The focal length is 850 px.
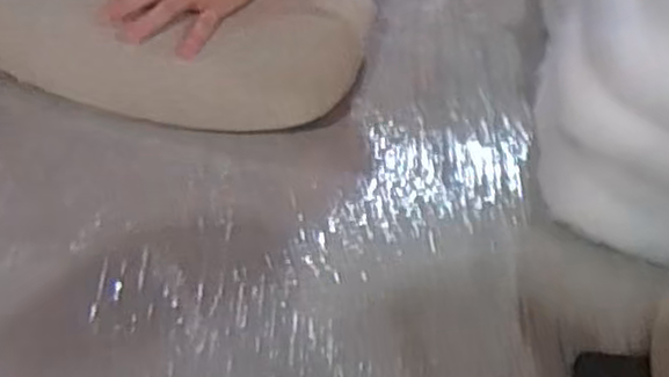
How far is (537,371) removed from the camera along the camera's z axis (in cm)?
71.0

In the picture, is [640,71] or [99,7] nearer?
[640,71]

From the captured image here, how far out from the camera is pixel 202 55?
84.5cm

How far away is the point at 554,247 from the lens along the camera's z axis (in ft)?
2.626

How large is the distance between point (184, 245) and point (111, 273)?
69mm

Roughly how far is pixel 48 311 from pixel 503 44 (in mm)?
574

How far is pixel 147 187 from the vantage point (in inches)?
32.05

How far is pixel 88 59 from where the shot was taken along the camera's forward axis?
0.862m

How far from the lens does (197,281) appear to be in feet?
2.489

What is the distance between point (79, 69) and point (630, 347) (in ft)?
1.918

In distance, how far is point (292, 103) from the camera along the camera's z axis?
2.726ft

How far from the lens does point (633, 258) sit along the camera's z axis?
2.582 ft

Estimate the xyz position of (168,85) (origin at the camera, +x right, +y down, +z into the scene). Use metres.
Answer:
(-0.166, -0.103, 0.844)

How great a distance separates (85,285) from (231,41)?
282 mm

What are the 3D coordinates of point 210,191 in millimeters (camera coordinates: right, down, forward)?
(-118, 3, 805)

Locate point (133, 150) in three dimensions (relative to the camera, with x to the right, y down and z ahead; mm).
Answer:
(-199, -38, 840)

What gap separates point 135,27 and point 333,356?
393 mm

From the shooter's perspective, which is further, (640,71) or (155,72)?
(155,72)

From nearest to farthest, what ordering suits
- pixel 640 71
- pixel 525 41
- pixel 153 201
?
1. pixel 640 71
2. pixel 153 201
3. pixel 525 41

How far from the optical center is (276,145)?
2.808ft

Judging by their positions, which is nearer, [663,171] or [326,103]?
[663,171]

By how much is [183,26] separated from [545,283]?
1.438 ft

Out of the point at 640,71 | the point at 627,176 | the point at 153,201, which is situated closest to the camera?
the point at 640,71
